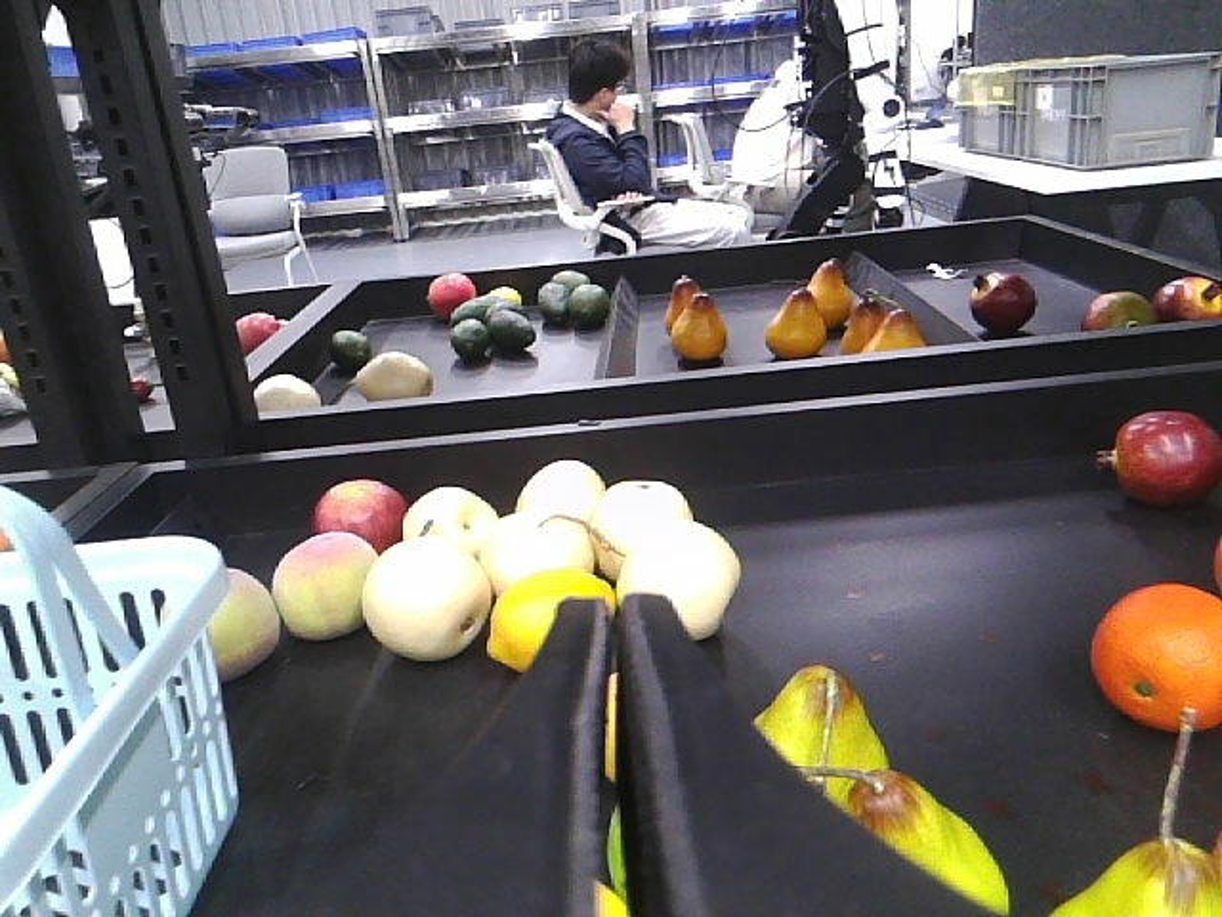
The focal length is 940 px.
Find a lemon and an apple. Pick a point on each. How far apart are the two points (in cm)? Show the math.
Lemon: at (524, 612), depth ≈ 60.2 cm
Apple: at (1003, 300), depth ≈ 119.0 cm
Difference across the image ≈ 61.7 cm
Depth difference = 119.0 − 60.2 = 58.8 cm
Total distance = √(difference across the image² + depth difference²) = √(61.7² + 58.8²) = 85.2 cm
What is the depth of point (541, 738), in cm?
8.3
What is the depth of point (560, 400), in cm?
95.4
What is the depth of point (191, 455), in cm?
89.5
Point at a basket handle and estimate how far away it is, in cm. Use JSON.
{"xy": [41, 539], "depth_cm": 34.8}
